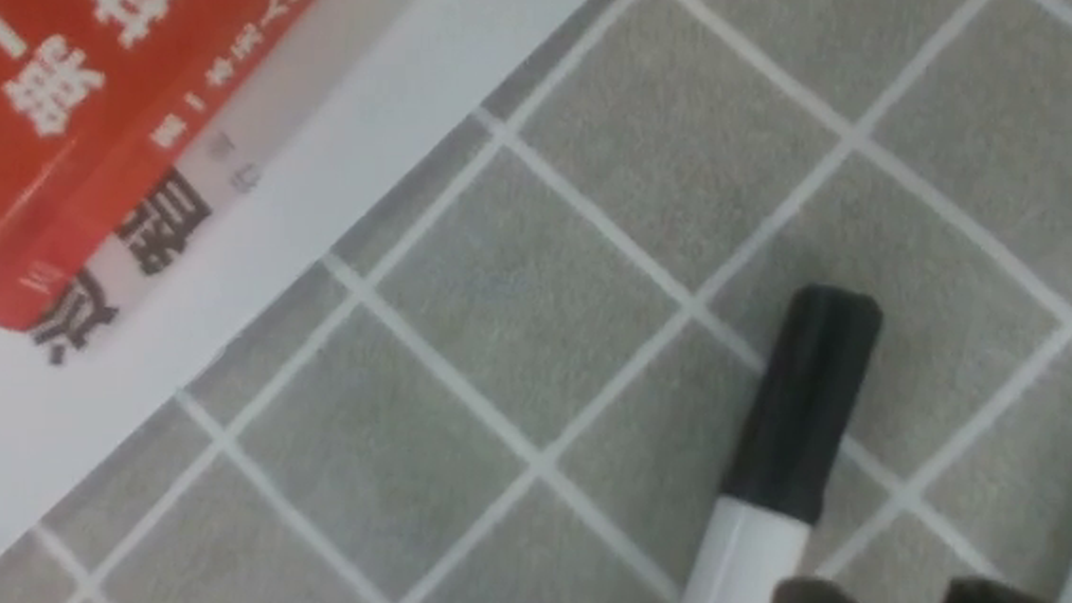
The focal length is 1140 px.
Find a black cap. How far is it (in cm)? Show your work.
Pixel: (800, 414)
Edge pixels: (768, 509), (841, 290)
Size in pixels = √((841 - 768)² + (509 - 290)²) = 231 px
Actual size ≈ 3.8 cm
Distance = focal length · actual size / size in pixels = 1140 · 3.8 / 231 = 18.8 cm
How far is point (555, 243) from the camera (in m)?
0.21
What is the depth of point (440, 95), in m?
0.22
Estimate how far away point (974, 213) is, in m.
0.20
